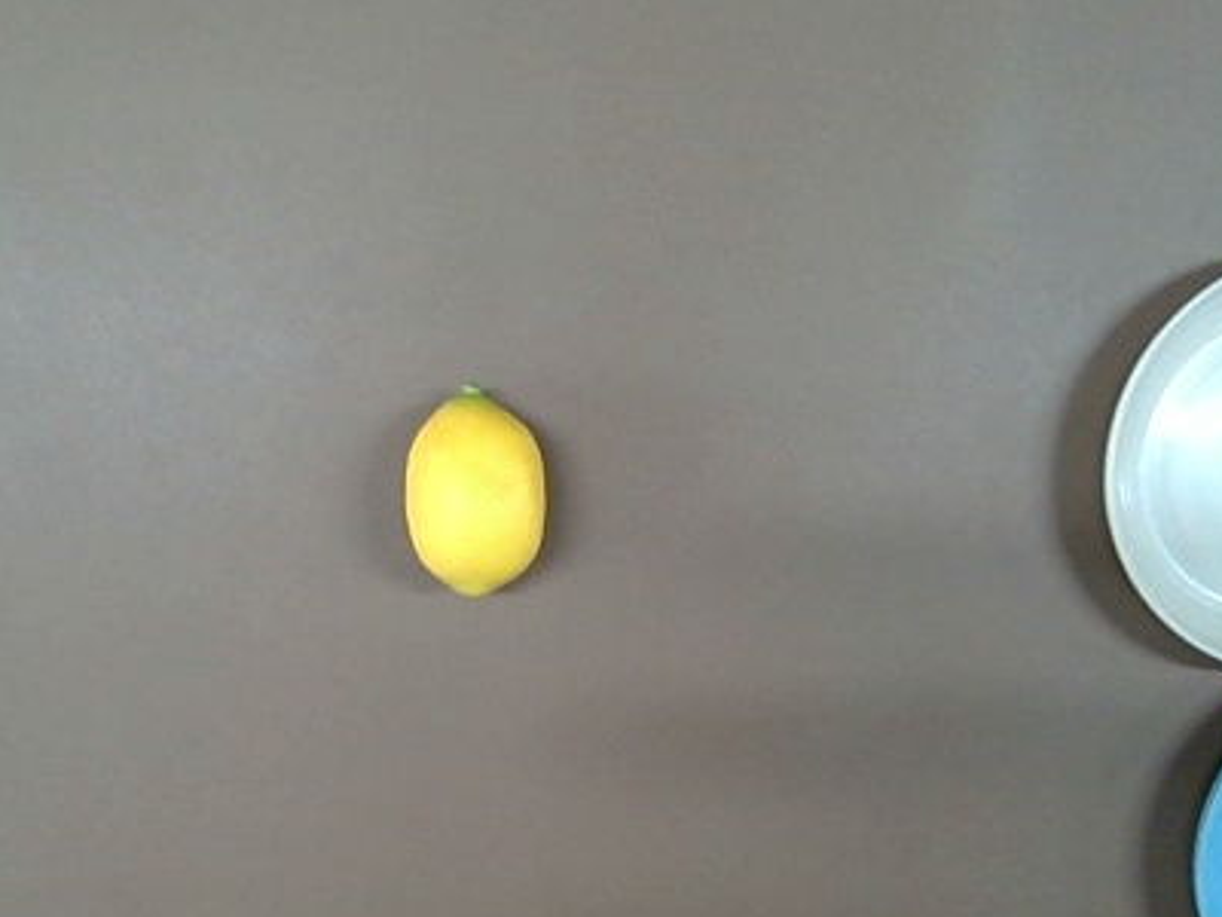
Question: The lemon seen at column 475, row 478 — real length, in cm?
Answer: 9.4cm

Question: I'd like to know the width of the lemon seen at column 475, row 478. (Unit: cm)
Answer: 6.0cm

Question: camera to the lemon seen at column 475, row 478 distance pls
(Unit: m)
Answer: 0.507m

